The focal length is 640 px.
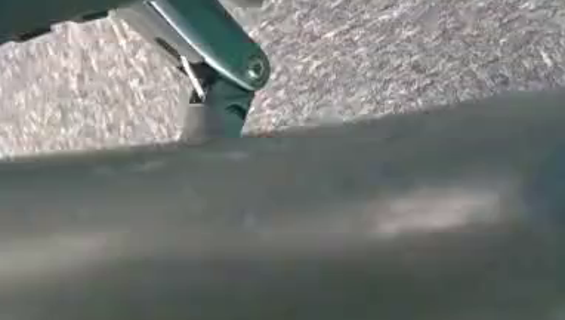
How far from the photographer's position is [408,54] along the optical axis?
580 mm

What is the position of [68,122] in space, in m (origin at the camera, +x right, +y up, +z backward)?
(-0.245, 0.046, -0.773)

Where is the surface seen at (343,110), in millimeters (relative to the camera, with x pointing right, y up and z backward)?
(62, 49, -625)

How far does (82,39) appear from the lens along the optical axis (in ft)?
2.41

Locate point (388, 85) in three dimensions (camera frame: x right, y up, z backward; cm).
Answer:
(10.2, 7.2, -59.8)

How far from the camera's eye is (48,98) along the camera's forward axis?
77.7cm

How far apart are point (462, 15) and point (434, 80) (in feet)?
0.22

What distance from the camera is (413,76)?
0.58 m

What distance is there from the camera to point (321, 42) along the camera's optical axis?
2.021 ft

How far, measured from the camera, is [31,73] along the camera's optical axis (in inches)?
30.56

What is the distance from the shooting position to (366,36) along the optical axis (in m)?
0.59

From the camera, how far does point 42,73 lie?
2.524ft

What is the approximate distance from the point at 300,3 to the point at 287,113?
0.11 meters

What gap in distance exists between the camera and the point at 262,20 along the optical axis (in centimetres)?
63.7

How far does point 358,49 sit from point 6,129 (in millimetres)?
466
